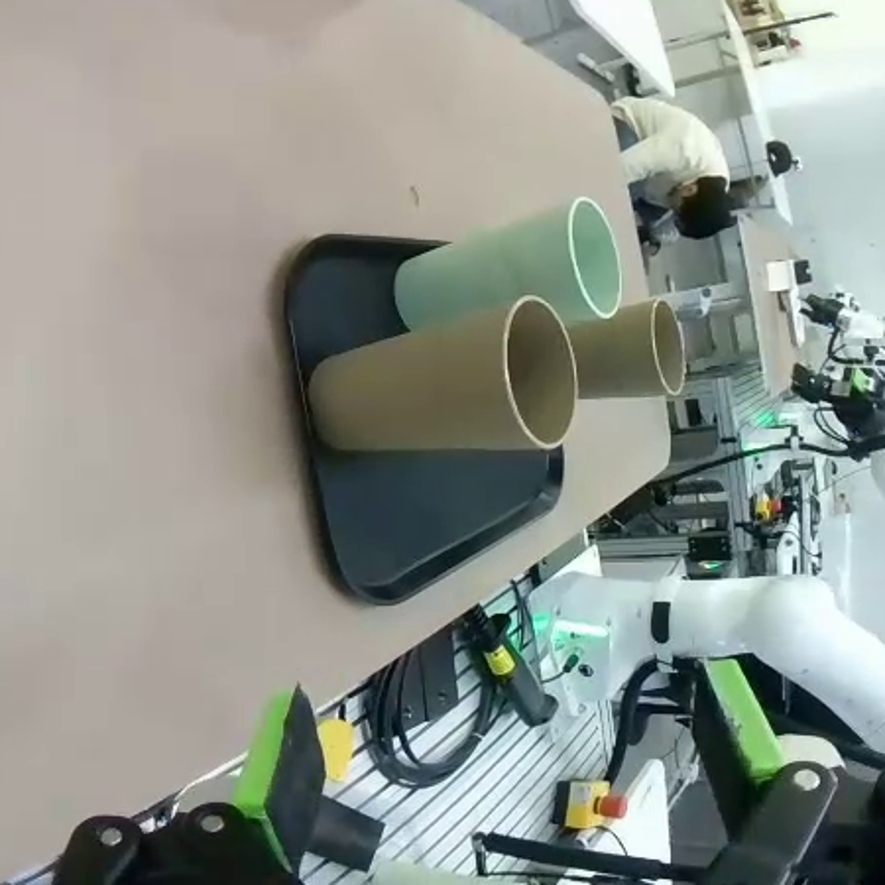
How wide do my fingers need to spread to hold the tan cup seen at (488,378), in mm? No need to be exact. 71 mm
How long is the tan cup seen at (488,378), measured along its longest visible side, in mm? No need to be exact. 167 mm
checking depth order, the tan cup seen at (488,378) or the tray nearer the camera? The tan cup
